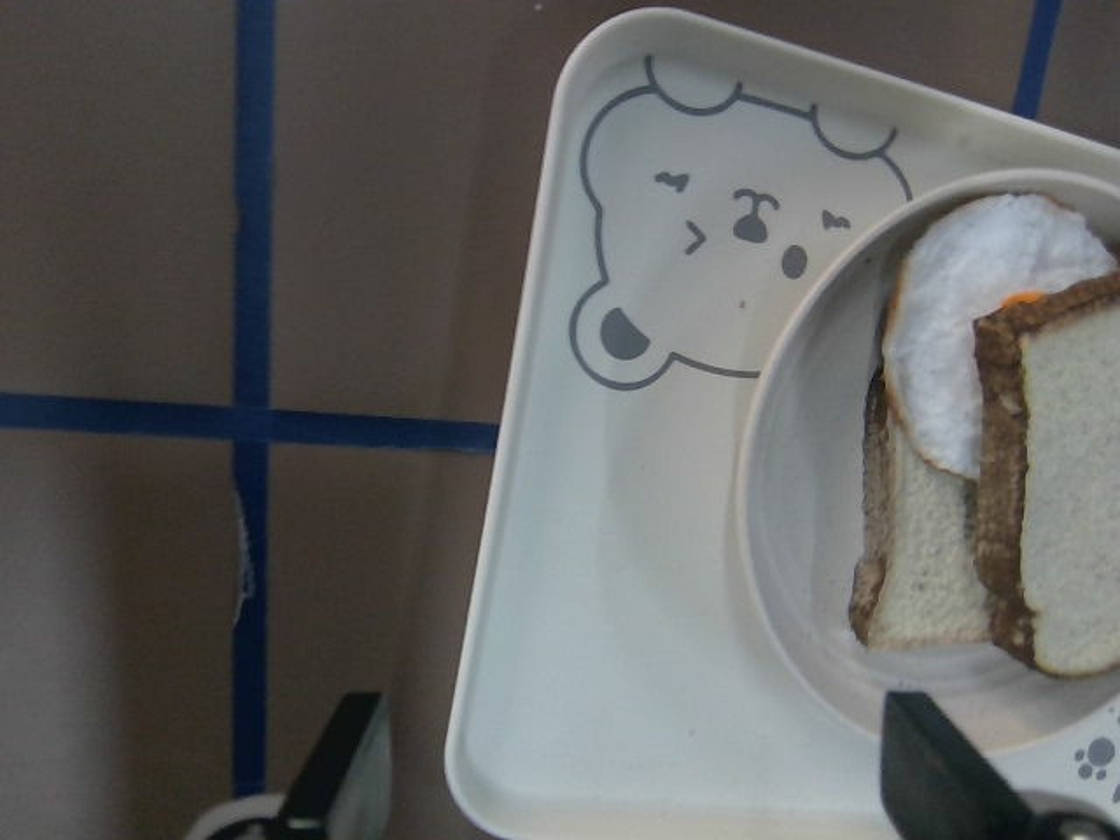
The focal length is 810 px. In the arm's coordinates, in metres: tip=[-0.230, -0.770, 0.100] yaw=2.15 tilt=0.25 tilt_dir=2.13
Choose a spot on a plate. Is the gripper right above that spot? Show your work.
Plate: at (798, 482)
Spot straight below the gripper: (524, 566)
Gap right in the picture ≈ 0.097 m
Gap up in the picture ≈ 0.022 m
Picture right, in the arm's axes = (cos(yaw), sin(yaw)) = (cos(2.15), sin(2.15)) = (-0.547, 0.837)
Picture up, in the arm's axes = (-sin(yaw), cos(yaw)) = (-0.837, -0.547)
Move = gap right × picture right + gap up × picture up = 0.097 × (-0.547, 0.837) + 0.022 × (-0.837, -0.547) = (-0.071, 0.069) m
Target = tip + move = (-0.230, -0.770) + (-0.071, 0.069) = (-0.301, -0.701) m
Distance to move = √((-0.071)² + 0.069²) = 0.099 m
Lined up (within 0.02 m)? 0.099 ≥ 0.02, so no
